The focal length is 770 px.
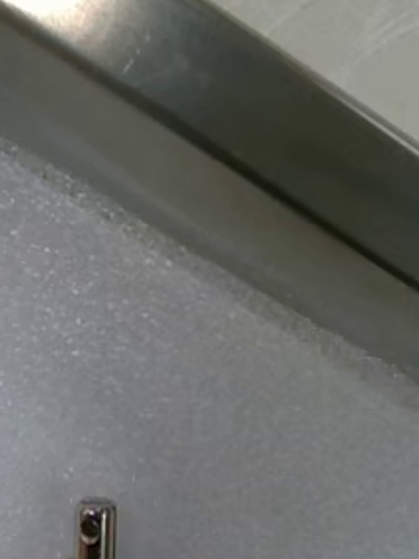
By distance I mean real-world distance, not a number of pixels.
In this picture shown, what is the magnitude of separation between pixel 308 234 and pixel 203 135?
16 mm

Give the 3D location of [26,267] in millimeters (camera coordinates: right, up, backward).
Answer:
(-25, 2, -102)

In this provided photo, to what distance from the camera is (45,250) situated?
102 millimetres

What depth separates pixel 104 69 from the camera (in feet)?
0.247

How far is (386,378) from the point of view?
0.114m

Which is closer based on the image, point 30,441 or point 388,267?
point 388,267

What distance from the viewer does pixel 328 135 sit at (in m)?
0.079

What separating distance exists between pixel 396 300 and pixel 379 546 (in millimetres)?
46

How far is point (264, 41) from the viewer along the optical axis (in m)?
0.078

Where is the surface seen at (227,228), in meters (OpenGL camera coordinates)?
(0.002, 0.006, -0.097)

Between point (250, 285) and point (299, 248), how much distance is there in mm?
19

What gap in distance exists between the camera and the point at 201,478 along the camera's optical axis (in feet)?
0.359

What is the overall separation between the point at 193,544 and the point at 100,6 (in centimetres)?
7.4

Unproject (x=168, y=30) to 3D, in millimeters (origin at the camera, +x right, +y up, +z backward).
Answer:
(-4, 23, -76)

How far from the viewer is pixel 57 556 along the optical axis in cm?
10.6

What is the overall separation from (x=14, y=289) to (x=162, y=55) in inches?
1.59

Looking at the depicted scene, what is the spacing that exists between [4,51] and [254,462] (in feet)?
0.214

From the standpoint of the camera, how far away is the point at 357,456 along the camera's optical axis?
0.114 m

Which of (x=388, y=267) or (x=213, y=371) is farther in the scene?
(x=213, y=371)

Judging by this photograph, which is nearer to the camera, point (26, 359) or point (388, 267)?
point (388, 267)

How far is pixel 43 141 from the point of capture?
0.319 ft
